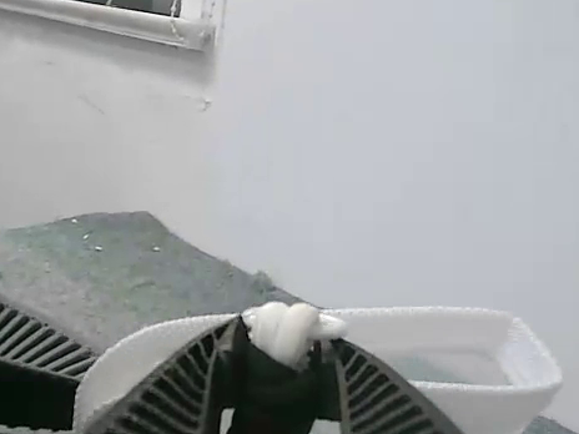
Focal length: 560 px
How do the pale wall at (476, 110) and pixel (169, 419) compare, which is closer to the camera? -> pixel (169, 419)
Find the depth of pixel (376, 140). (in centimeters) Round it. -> 56
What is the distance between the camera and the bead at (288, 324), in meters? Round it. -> 0.12
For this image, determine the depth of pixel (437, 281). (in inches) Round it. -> 21
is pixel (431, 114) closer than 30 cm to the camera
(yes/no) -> No.
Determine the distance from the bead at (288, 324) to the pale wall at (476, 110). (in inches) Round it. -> 17
